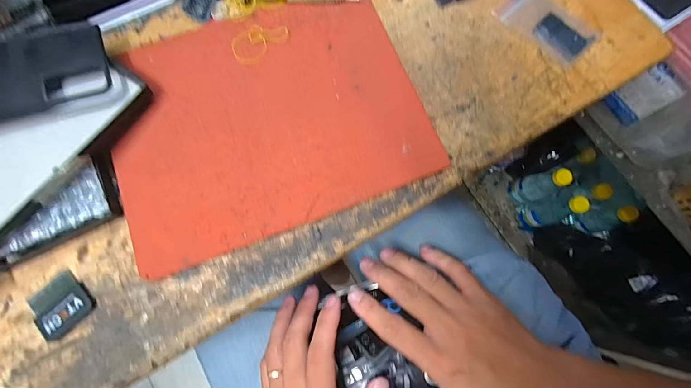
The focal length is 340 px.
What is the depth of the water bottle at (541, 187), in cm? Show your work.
Endpoints: (508, 193), (574, 177)
Physical size ≈ 15.7 cm
Apparent size = sqrt((574 - 508)^2 + (193 - 177)^2) = 68 px
Distance from the camera = focal length * physical size / apparent size = 340 * 15.7 / 68 = 78.5 cm
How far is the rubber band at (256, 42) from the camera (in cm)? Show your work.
Endpoints: (235, 59), (285, 26)
Physical size ≈ 5.2 cm
Apparent size = sqrt((285 - 235)^2 + (59 - 26)^2) = 60 px
Distance from the camera = focal length * physical size / apparent size = 340 * 5.2 / 60 = 29.5 cm
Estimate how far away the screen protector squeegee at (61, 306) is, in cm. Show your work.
Endpoints: (36, 326), (84, 285)
Physical size ≈ 4.7 cm
Apparent size = sqrt((84 - 36)^2 + (326 - 285)^2) = 63 px
Distance from the camera = focal length * physical size / apparent size = 340 * 4.7 / 63 = 25.4 cm
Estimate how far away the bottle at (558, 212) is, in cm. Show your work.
Endpoints: (517, 221), (590, 200)
Physical size ≈ 16.9 cm
Apparent size = sqrt((590 - 517)^2 + (221 - 200)^2) = 76 px
Distance from the camera = focal length * physical size / apparent size = 340 * 16.9 / 76 = 75.6 cm
